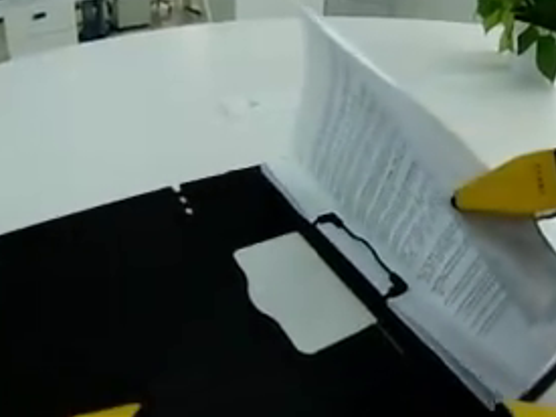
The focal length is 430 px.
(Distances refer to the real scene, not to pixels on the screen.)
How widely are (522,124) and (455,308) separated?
0.47 m

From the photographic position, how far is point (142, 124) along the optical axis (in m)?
0.51

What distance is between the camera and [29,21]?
1.78 m

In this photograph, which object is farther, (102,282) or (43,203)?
(43,203)

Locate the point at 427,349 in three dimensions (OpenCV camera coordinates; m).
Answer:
(0.093, 0.089, 0.246)

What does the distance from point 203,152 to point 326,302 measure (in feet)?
0.78

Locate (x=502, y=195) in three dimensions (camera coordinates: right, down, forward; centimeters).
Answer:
(9.3, -0.6, 16.0)

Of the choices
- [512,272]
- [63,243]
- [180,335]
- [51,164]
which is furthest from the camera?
[51,164]

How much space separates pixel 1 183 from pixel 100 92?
0.859ft

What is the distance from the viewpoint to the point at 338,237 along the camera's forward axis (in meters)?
0.32

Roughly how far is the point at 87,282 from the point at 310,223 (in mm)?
179

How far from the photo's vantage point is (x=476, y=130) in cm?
53.3

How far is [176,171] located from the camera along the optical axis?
41.5cm

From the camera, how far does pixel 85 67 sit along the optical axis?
72.8 cm

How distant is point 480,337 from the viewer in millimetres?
231

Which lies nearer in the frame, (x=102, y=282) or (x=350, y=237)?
(x=102, y=282)

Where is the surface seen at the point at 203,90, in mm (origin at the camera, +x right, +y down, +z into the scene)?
(-113, -174, 609)

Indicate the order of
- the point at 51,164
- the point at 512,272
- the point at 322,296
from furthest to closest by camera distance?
the point at 51,164, the point at 322,296, the point at 512,272

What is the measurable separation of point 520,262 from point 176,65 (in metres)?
0.67

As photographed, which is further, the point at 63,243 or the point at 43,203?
the point at 43,203

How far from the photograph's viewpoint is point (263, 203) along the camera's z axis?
1.222ft

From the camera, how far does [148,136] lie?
1.568ft

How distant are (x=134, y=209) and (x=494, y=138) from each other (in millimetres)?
455
